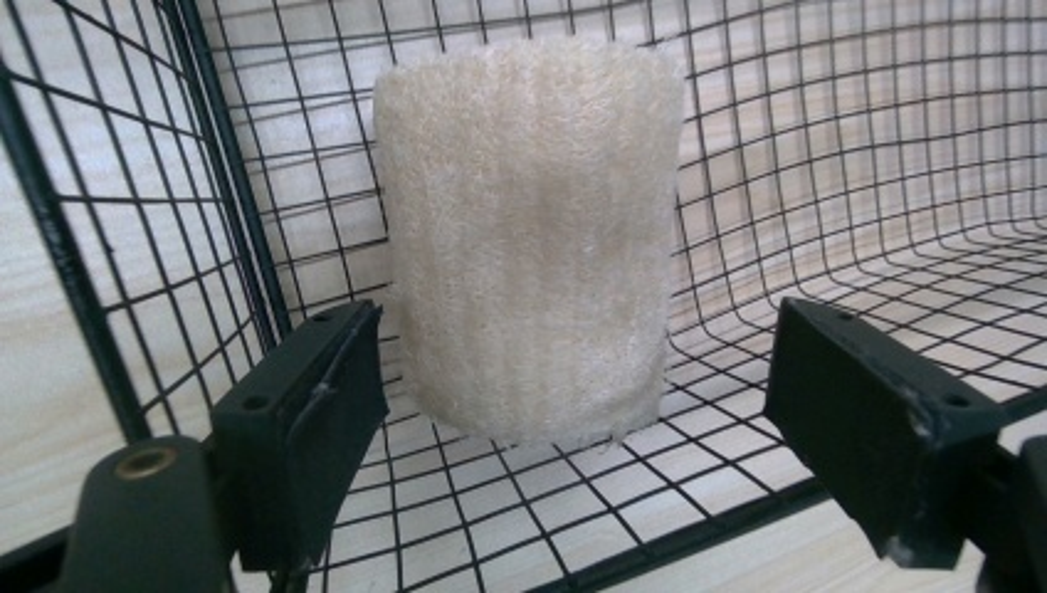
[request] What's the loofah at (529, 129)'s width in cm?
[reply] 5.7
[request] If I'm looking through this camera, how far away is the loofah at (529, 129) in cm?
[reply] 9.2
